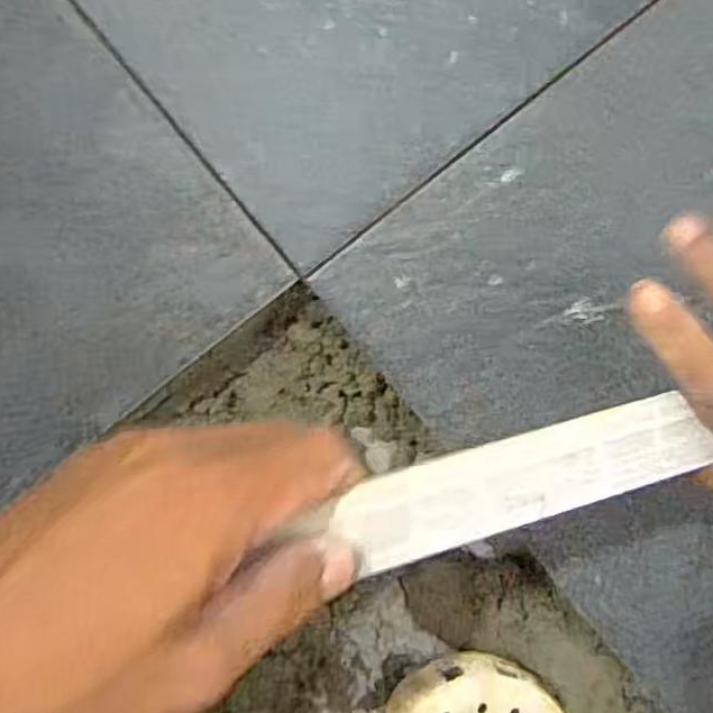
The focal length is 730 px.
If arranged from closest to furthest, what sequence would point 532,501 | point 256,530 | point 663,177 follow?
point 256,530 < point 532,501 < point 663,177

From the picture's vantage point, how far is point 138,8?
425 mm

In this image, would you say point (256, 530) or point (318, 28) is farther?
point (318, 28)

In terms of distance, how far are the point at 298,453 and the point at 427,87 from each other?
26.0 cm

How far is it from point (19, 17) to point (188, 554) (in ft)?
1.131

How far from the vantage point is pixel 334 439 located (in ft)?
0.832

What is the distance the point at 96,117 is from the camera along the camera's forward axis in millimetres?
432

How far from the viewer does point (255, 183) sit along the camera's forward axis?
429 mm

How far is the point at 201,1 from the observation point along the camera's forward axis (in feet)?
1.385

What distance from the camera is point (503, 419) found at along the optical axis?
0.428 meters

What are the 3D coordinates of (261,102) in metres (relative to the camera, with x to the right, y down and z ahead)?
(-0.051, -0.145, 0.424)

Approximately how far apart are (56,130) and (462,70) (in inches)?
8.87

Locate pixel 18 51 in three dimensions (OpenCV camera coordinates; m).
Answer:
(-0.177, -0.168, 0.433)

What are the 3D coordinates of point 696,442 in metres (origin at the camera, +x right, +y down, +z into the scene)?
(0.135, 0.035, 0.271)

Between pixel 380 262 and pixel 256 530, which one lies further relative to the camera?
pixel 380 262

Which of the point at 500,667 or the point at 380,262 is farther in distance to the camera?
the point at 500,667

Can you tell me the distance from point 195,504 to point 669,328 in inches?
6.58

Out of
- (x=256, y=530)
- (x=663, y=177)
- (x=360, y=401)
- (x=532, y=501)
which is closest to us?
(x=256, y=530)

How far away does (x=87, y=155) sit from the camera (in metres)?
0.435

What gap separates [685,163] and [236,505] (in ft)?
1.076

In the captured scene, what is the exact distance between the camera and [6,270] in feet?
1.472

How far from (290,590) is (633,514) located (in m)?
0.258

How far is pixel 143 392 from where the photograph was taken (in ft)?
1.462
